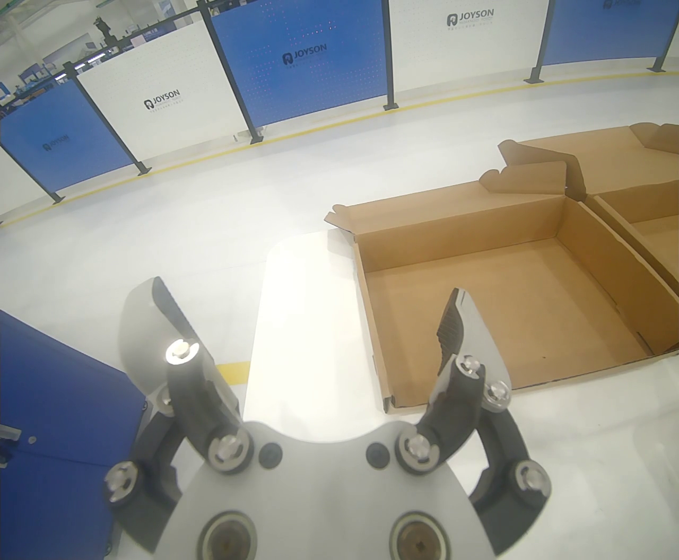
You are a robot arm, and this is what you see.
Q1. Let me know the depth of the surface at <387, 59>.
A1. Looks like 226.9 centimeters.

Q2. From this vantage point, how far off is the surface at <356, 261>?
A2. That's 33.3 centimeters.

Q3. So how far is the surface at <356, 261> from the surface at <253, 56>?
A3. The distance is about 287.0 centimeters.

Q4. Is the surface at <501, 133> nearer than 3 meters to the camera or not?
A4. Yes

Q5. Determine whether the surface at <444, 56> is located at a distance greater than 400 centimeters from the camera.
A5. No

